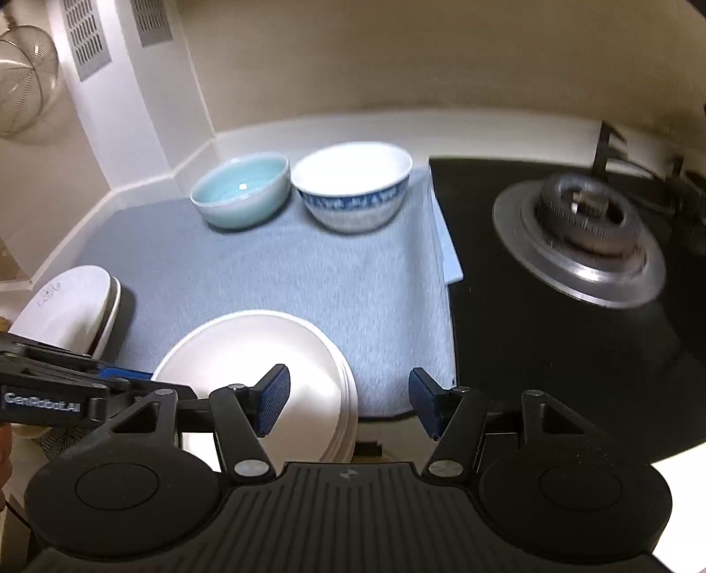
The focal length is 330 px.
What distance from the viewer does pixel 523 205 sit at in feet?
1.02

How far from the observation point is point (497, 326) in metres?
0.22

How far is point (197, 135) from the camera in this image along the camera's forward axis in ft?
1.56

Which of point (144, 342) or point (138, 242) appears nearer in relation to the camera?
point (144, 342)

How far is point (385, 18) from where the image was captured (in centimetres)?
35.2

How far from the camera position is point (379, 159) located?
33.0 cm

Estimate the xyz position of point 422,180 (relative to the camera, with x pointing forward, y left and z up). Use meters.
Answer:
(0.353, -0.083, 0.131)

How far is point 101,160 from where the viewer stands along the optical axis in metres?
0.40

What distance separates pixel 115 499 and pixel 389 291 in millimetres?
240

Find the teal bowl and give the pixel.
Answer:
(242,188)

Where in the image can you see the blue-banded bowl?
(353, 185)

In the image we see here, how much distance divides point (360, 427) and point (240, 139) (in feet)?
1.70

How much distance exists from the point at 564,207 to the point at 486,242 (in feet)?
0.28

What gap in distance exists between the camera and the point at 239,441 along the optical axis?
65 millimetres

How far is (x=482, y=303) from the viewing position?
0.24m

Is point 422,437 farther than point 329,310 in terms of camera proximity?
No

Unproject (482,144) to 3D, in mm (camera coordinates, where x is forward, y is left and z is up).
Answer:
(459, -212, 242)

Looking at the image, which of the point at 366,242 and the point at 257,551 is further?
the point at 366,242

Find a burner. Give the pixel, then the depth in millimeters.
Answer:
(578, 234), 234 millimeters

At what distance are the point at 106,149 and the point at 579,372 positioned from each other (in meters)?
0.66
